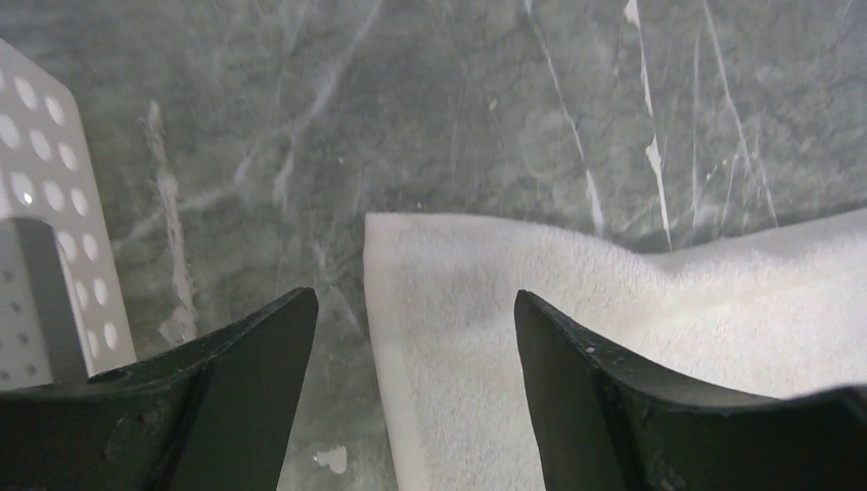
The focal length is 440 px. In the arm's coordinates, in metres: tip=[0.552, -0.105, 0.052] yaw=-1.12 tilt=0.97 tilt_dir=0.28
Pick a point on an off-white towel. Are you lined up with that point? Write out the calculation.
Off-white towel: pixel (738, 309)
Where the gripper would land if lowered vertically: (395, 294)
Gap right in the picture ≈ 0.186 m
Gap up in the picture ≈ -0.008 m
Picture right, in the arm's axes = (cos(yaw), sin(yaw)) = (cos(-1.12), sin(-1.12)) = (0.436, -0.900)
Picture up, in the arm's axes = (-sin(yaw), cos(yaw)) = (0.900, 0.436)
Move = gap right × picture right + gap up × picture up = 0.186 × (0.436, -0.900) + (-0.008) × (0.900, 0.436) = (0.074, -0.171) m
Goal = tip + move = (0.552, -0.105) + (0.074, -0.171) = (0.626, -0.276) m
Distance to move = √(0.074² + (-0.171)²) = 0.186 m
Lined up (within 0.02 m)? 0.186 ≥ 0.02, so no
